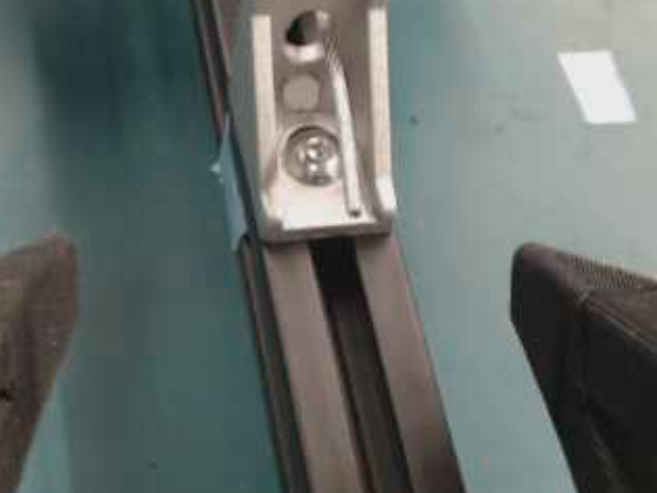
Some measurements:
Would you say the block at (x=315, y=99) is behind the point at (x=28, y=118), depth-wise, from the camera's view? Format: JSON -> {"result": false}
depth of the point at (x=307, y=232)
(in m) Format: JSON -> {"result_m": 0.181}
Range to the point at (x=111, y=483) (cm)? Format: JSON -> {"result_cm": 19.8}
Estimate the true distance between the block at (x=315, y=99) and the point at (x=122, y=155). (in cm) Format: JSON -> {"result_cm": 5.5}
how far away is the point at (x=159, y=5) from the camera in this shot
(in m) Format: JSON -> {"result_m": 0.253}
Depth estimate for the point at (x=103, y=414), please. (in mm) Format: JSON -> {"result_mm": 204}
